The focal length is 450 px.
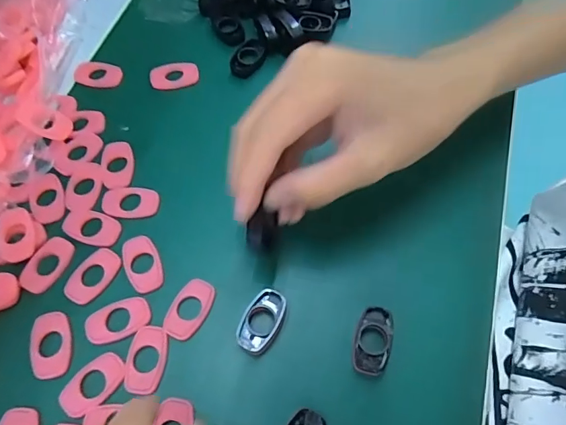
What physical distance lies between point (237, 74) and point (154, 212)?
4.59 inches

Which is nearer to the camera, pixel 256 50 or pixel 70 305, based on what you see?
pixel 70 305

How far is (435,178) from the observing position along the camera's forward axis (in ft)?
0.89

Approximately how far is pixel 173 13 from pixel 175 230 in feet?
0.60

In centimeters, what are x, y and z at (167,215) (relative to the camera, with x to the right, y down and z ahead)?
(-6.8, 0.2, 26.4)

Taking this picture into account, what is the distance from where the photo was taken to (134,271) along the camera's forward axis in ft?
0.80

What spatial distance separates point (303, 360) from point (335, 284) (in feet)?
0.16

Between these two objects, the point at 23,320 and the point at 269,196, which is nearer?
the point at 269,196

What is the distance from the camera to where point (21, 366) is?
0.733ft

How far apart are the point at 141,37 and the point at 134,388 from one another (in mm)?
245

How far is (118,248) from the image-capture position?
251mm

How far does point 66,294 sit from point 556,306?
326 mm

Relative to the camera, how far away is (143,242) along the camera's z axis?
0.825ft

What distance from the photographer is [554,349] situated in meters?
0.31

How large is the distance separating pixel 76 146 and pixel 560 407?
1.191ft

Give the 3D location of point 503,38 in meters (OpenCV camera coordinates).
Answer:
(0.118, -0.093, 0.239)

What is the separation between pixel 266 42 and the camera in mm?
315

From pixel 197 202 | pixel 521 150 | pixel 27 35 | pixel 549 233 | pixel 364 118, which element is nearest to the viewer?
pixel 364 118

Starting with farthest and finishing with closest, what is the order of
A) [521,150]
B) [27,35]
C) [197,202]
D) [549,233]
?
[521,150]
[549,233]
[27,35]
[197,202]

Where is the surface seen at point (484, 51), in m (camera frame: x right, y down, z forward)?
(0.103, -0.082, 0.227)

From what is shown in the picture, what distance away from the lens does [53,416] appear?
21.2 cm

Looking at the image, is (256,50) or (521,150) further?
(521,150)

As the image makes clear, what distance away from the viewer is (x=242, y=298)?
0.853 feet
